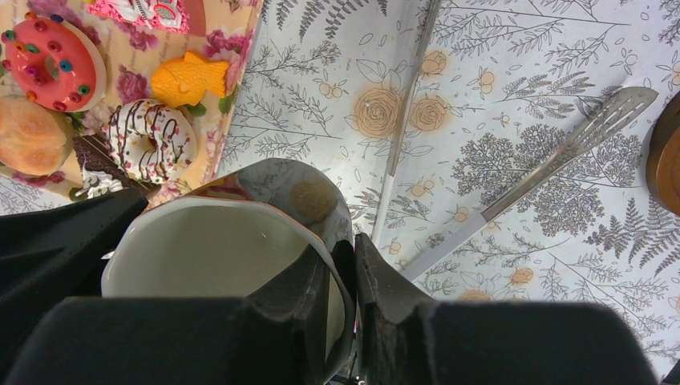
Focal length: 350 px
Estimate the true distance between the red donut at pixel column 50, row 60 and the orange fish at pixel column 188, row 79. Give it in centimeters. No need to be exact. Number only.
10
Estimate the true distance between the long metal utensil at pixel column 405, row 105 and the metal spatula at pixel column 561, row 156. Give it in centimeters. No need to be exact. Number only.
14
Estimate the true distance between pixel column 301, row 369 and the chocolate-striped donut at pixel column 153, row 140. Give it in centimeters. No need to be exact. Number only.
28
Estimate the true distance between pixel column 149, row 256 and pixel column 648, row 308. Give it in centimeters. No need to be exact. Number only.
44
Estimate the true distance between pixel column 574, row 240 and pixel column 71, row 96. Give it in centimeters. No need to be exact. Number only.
44
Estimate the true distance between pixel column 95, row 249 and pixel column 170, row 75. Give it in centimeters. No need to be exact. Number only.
18
